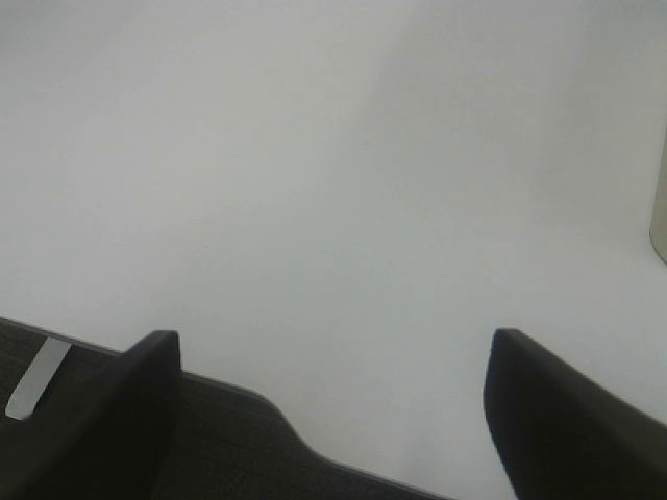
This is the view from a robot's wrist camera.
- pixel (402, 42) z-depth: 51.4 cm.
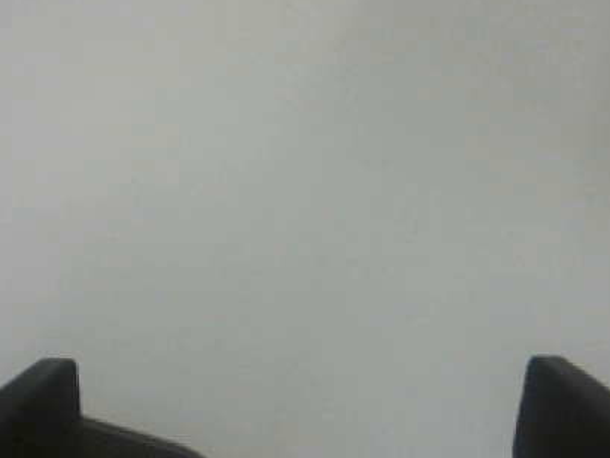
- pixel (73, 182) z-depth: 41.7 cm.
